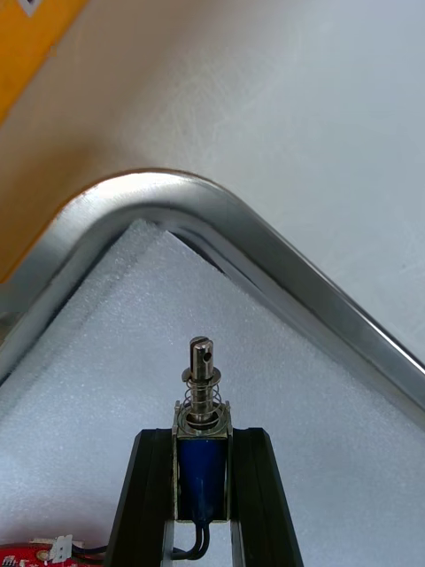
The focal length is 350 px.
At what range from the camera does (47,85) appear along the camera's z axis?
0.395ft

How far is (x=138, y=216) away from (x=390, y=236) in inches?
4.01

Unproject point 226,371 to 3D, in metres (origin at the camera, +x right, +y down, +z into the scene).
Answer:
(0.009, 0.039, 0.142)

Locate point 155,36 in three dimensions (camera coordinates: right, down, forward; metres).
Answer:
(-0.017, -0.084, 0.121)

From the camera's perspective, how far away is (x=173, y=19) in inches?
4.75

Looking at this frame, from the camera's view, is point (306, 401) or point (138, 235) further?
point (306, 401)

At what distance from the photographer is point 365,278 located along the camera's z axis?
0.470 ft

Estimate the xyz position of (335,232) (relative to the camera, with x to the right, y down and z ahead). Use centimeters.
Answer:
(5.2, -1.7, 13.9)

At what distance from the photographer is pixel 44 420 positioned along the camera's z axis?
139 mm

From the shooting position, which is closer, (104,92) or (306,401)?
(104,92)

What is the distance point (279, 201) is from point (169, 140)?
4.7cm

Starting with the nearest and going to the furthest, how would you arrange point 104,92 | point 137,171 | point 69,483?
point 137,171 < point 104,92 < point 69,483

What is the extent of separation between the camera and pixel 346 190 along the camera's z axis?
13.7cm

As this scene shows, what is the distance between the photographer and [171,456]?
9.1 centimetres

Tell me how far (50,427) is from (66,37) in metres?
0.14

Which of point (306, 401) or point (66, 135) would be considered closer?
point (66, 135)

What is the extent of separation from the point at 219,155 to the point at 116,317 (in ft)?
0.24

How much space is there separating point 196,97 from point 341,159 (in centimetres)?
6.0

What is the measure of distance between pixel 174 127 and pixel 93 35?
4.1 cm

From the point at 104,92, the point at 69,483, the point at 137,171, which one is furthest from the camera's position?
the point at 69,483

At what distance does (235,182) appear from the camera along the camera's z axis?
0.13m

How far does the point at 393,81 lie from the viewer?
13.1cm

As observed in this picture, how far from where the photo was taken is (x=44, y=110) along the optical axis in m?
0.12
